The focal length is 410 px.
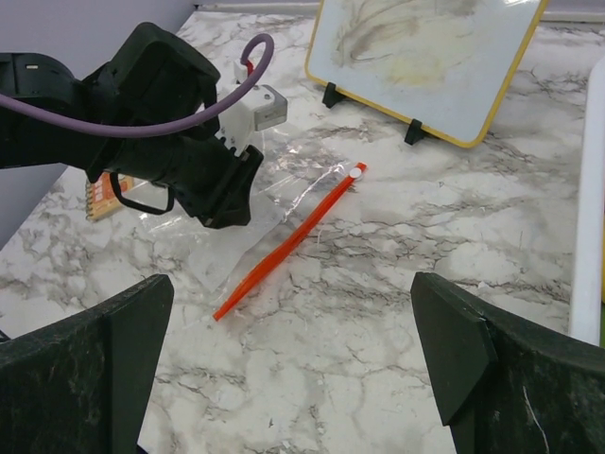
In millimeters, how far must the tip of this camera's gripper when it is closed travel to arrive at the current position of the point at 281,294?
342

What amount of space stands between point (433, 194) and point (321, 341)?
21.5cm

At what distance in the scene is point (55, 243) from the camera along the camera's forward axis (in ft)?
2.18

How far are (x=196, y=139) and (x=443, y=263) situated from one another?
283 millimetres

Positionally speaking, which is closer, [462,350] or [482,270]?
[462,350]

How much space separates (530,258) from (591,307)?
0.584 ft

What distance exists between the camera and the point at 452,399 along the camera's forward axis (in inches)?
4.30

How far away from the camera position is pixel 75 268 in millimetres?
621

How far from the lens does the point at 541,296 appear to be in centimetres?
39.0

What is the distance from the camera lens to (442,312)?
0.382 feet

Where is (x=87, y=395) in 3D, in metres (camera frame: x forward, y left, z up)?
(0.091, 0.048, -0.038)

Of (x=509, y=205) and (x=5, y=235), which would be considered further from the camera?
(x=5, y=235)

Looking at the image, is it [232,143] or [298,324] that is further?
[298,324]

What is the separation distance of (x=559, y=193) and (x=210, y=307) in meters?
0.42

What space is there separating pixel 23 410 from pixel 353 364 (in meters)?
0.38

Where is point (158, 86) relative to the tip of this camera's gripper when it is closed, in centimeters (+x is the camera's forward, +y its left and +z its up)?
(17.1, 10.8, 12.8)

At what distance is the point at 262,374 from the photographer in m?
0.45

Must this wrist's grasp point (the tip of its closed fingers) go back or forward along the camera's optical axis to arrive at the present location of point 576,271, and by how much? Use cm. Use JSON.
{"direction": "forward", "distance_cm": 10.8}

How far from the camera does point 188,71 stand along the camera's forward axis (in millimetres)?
321

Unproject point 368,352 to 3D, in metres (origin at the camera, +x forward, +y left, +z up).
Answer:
(0.419, -0.068, -0.129)

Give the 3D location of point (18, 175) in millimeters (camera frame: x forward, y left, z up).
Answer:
(731, 504, 91)

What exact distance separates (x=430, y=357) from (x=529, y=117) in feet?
1.53

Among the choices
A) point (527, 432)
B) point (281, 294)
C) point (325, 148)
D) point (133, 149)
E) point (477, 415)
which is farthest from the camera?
point (325, 148)

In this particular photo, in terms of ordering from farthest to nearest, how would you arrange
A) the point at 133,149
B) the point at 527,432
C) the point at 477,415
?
1. the point at 133,149
2. the point at 477,415
3. the point at 527,432

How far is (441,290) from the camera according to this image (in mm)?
120

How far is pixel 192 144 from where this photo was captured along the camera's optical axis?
0.38 m

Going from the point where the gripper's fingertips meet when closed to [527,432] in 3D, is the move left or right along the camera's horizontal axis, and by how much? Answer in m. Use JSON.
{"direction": "right", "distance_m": 0.044}
